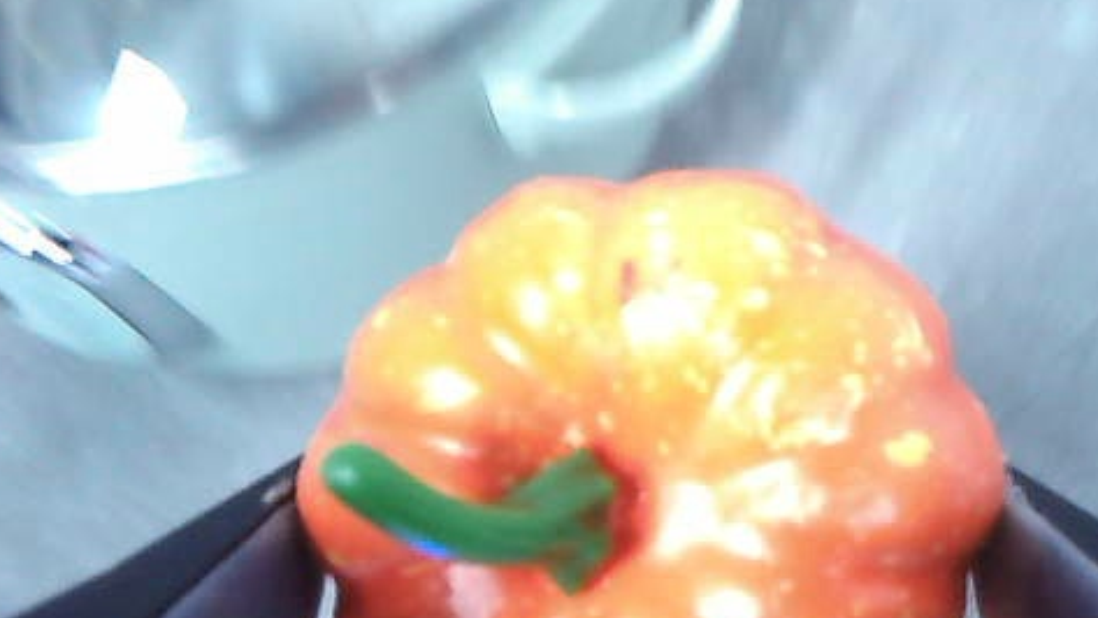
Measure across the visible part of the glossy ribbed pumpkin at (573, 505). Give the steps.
Actual size ~ 7.3 cm
Edges: (300, 505), (1001, 505)
Apparent size = 1001 - 300 = 701 px
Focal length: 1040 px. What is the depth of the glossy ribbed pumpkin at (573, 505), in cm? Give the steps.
Distance = focal length * actual size / apparent size = 1040 * 7.3 / 701 = 10.8 cm
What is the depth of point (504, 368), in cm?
10.9
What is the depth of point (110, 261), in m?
0.243
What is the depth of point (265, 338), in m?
0.290
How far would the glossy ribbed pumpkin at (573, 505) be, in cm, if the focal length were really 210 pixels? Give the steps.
Distance = focal length * actual size / apparent size = 210 * 7.3 / 701 = 2.2 cm
